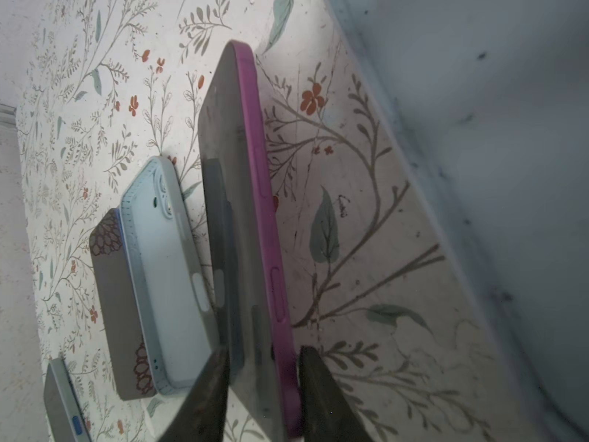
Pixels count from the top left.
Input: In gripper terms, how much left/right and up/down until the tool tip points at the pink phone? In cm, please. Count right and up as positive.
Output: (0.2, 1.1)
